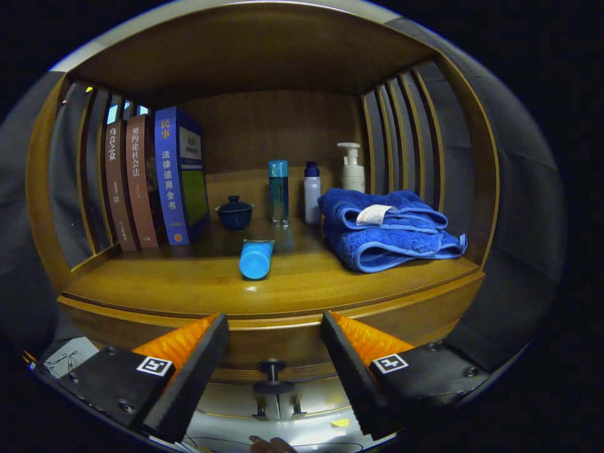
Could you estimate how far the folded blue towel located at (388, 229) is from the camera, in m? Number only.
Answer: 0.214
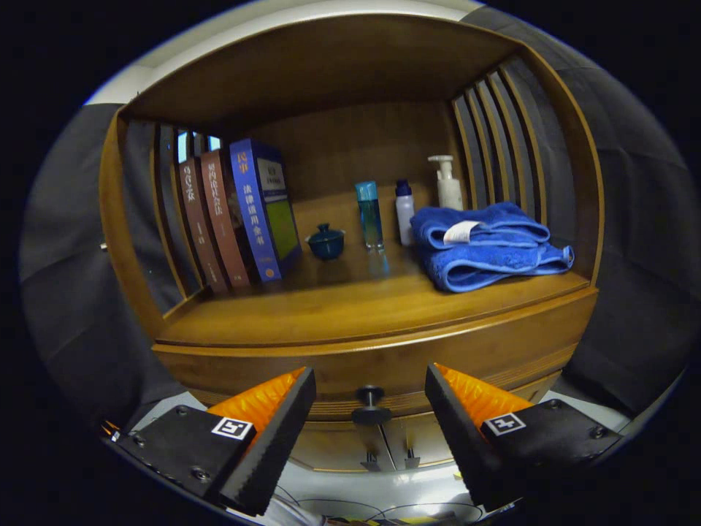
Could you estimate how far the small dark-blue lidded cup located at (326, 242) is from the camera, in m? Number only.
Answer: 0.418
